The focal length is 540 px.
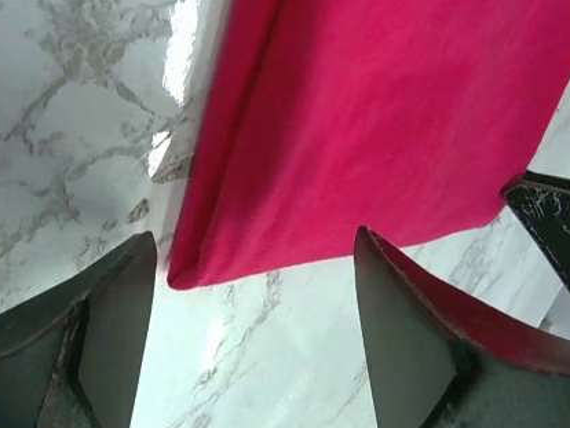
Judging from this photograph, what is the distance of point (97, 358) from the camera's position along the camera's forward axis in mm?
95

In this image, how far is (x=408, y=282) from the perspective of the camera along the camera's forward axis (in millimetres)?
105

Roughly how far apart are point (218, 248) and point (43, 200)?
5.5cm

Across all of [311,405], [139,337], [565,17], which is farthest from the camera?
[311,405]

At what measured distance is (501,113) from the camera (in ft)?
0.84

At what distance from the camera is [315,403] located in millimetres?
322

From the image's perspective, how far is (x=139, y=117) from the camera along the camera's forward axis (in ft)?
0.45

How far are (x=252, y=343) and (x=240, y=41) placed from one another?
0.14m

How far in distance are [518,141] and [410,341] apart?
21.1 cm

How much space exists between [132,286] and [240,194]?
1.98 inches

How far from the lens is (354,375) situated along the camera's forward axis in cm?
34.1

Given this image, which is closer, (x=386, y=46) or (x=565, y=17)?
(x=386, y=46)

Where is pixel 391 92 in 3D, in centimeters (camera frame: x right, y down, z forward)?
(3.7, -4.2, 18.7)

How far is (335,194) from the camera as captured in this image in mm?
194

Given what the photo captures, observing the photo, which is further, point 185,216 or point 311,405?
point 311,405

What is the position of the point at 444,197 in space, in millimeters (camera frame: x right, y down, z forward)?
(73, -8, 253)

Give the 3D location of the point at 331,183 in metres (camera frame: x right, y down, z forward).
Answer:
(0.016, -0.011, 0.188)

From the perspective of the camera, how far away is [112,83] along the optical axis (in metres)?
0.13

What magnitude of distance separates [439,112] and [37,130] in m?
0.15

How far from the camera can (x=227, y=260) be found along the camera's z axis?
0.17 meters

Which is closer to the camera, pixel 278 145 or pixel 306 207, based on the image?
pixel 278 145

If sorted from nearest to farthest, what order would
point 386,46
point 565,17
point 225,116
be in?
1. point 225,116
2. point 386,46
3. point 565,17

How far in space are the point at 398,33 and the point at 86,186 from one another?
0.353 ft
